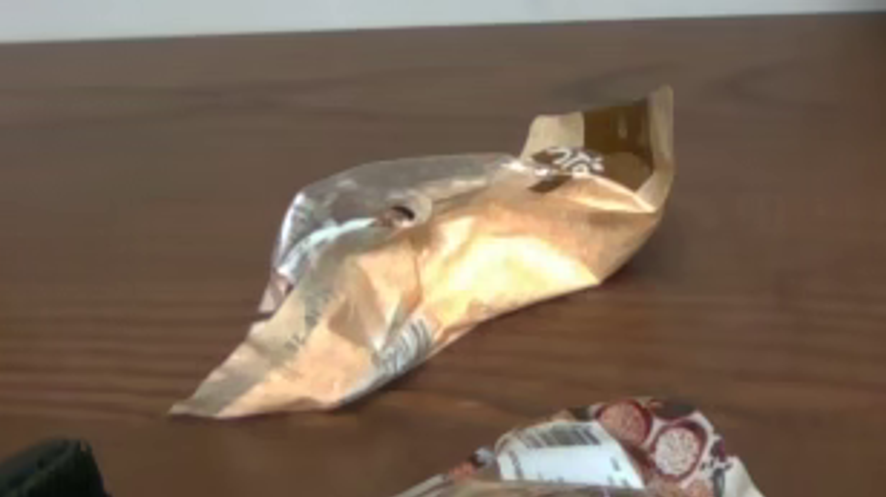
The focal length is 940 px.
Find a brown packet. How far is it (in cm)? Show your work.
Pixel: (435, 239)
Edges: (247, 333), (672, 129)
Span in the image = √((672 - 247)² + (333 - 129)²) = 471 px
True span ≈ 16.6 cm
Depth = focal length · true span / span in the image = 940 · 16.6 / 471 = 33.1 cm
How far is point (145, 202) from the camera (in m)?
0.463
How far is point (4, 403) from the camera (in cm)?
34.6
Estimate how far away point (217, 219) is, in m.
0.445
